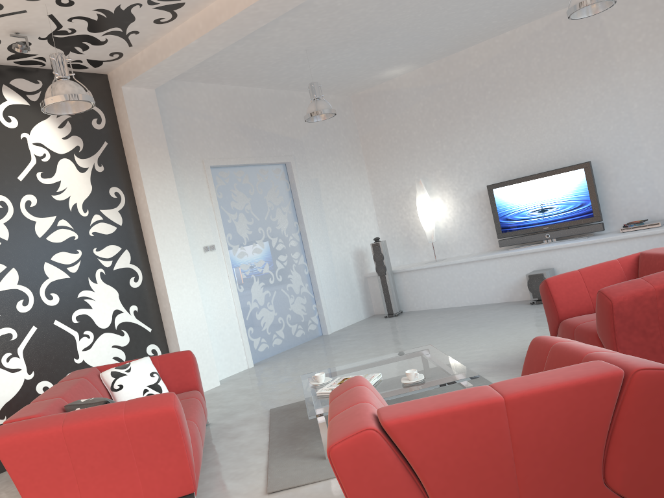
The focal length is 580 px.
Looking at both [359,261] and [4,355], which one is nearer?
[4,355]

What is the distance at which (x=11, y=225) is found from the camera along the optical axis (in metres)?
5.10

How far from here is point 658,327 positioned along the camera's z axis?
134 inches

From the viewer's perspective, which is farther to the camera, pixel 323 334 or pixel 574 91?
pixel 323 334

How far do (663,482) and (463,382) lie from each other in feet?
6.03

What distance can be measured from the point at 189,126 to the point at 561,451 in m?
5.88

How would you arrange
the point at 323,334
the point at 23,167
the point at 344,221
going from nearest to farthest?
the point at 23,167, the point at 323,334, the point at 344,221

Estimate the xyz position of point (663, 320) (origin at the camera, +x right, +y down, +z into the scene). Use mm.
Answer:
(1951, 418, 3383)

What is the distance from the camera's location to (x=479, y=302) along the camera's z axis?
7.84 m

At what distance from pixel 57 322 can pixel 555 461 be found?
4.72 metres

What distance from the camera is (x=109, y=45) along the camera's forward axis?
5.33m

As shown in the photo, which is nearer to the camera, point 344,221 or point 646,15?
point 646,15

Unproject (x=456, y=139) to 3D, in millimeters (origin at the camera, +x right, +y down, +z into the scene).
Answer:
(1807, -1582, 8325)

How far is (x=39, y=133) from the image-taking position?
17.8 feet

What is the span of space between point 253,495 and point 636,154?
19.9 ft

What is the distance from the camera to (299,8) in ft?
17.8

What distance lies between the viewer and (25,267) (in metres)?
5.13

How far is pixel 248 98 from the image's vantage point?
7579 millimetres

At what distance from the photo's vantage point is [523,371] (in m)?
2.66

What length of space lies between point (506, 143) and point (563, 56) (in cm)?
128

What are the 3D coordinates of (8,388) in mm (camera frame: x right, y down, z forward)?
(-2750, 1181, 4883)

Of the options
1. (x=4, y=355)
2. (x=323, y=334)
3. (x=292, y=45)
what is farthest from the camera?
(x=323, y=334)

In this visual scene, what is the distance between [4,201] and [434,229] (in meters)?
5.52
